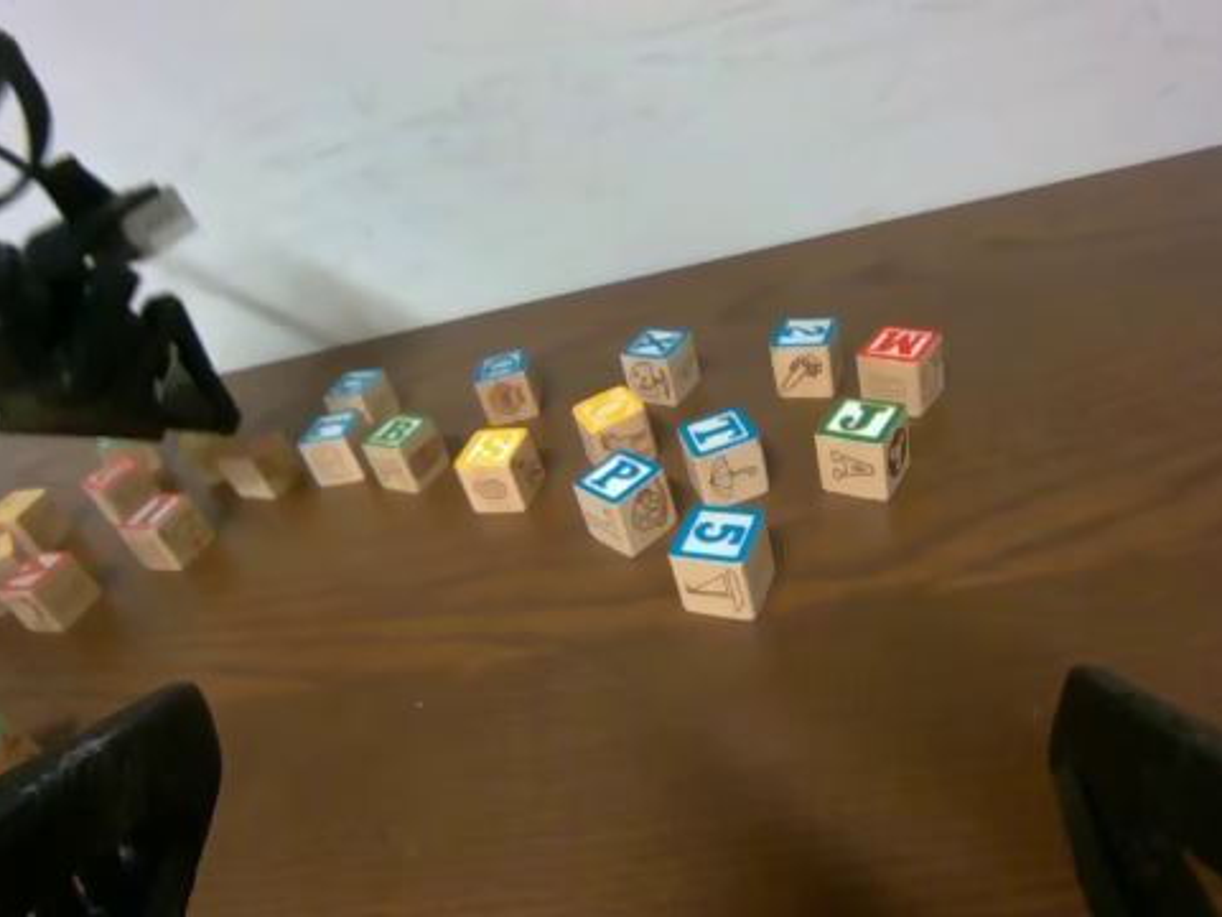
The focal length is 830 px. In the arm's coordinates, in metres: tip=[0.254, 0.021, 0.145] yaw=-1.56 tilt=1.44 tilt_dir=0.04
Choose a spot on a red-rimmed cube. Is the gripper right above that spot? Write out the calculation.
Red-rimmed cube: at (52, 589)
Spot straight below the gripper: below the picture
Error right in the picture ≈ -0.330 m
Error up in the picture ≈ 0.252 m
Picture right, in the arm's axes = (cos(yaw), sin(yaw)) = (cos(-1.56), sin(-1.56)) = (0.011, -1.000)
Picture up, in the arm's axes = (-sin(yaw), cos(yaw)) = (1.000, 0.011)
Move = error right × picture right + error up × picture up = -0.330 × (0.011, -1.000) + 0.252 × (1.000, 0.011) = (0.248, 0.333) m
Target = tip + move = (0.254, 0.021) + (0.248, 0.333) = (0.502, 0.354) m
Distance to move = √(0.248² + 0.333²) = 0.415 m
Lined up (within 0.02 m)? 0.415 ≥ 0.02, so no
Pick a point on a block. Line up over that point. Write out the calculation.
Block: at (719, 548)
Spot straight below the gripper: below the picture
Error right in the picture ≈ 0.006 m
Error up in the picture ≈ 0.176 m
Picture right, in the arm's axes = (cos(yaw), sin(yaw)) = (cos(-1.56), sin(-1.56)) = (0.011, -1.000)
Picture up, in the arm's axes = (-sin(yaw), cos(yaw)) = (1.000, 0.011)
Move = error right × picture right + error up × picture up = 0.006 × (0.011, -1.000) + 0.176 × (1.000, 0.011) = (0.176, -0.004) m
Target = tip + move = (0.254, 0.021) + (0.176, -0.004) = (0.430, 0.017) m
Distance to move = √(0.176² + (-0.004)²) = 0.176 m
Lined up already (within 0.02 m)? 0.176 ≥ 0.02, so no
